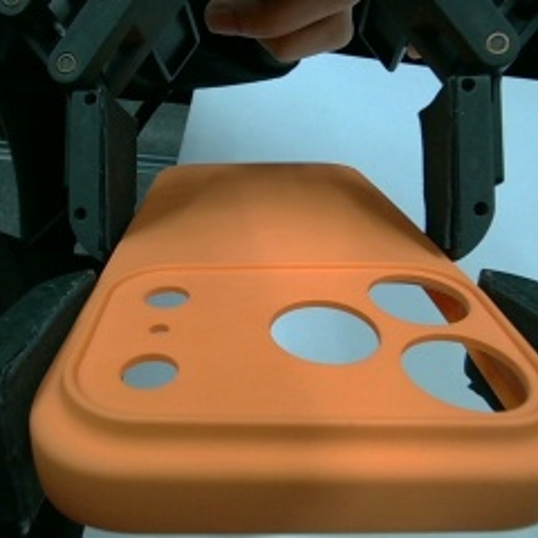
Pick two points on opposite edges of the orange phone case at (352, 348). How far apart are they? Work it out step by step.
Actual span ≈ 6.7 cm
Edge pixels: (61, 348), (530, 348)
Apparent span = 530 − 61 = 469 px
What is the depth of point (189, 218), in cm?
11.2
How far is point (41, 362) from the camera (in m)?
0.069
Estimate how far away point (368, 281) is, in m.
0.085
